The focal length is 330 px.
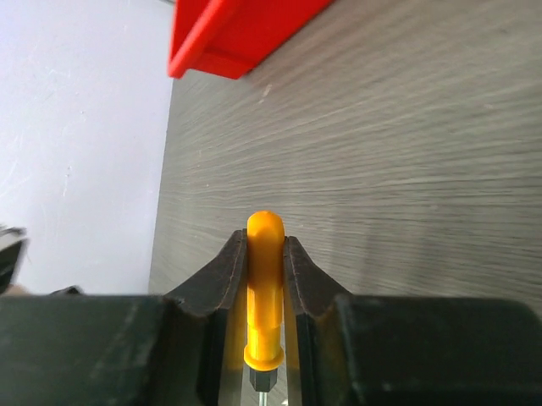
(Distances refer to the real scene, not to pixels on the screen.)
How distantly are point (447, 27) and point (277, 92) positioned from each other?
0.526 ft

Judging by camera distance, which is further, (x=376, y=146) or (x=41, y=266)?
(x=41, y=266)

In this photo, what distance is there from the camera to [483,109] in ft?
0.46

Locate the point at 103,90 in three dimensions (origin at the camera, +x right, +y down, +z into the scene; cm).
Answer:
(-34.4, -23.0, 67.1)

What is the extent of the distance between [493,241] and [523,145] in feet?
0.13

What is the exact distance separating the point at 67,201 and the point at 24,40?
0.30 m

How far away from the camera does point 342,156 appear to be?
21.5cm

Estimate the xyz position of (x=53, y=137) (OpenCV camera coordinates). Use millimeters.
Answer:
(-420, -126, 631)

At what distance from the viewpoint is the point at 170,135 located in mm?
638

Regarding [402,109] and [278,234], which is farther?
[402,109]

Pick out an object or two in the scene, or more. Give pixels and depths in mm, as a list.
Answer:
- screwdriver handle (264, 280): 134 mm

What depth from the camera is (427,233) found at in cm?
15.7

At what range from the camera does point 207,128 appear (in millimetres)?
453

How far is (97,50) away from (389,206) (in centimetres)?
71.1

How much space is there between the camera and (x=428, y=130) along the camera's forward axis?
162mm

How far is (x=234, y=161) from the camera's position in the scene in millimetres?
363

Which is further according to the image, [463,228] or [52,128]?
[52,128]

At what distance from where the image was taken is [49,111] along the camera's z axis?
626 mm
